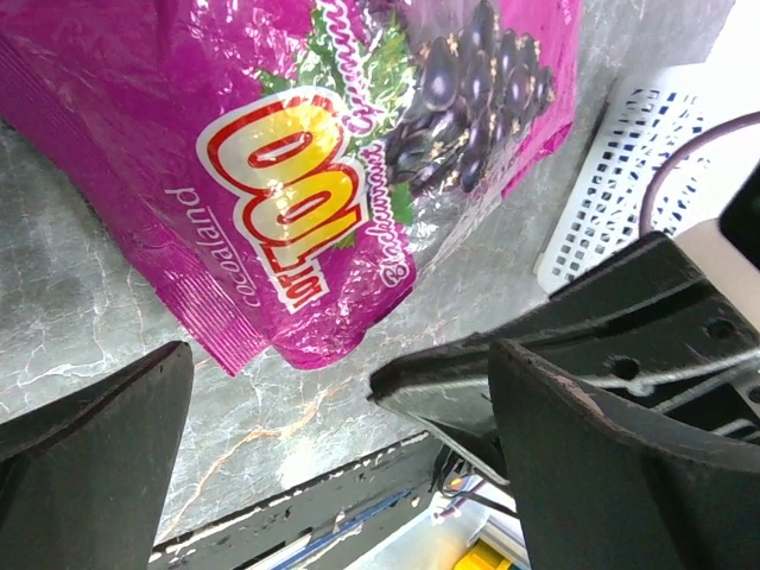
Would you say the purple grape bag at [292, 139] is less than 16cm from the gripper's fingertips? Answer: Yes
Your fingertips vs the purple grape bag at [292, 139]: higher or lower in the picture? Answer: Lower
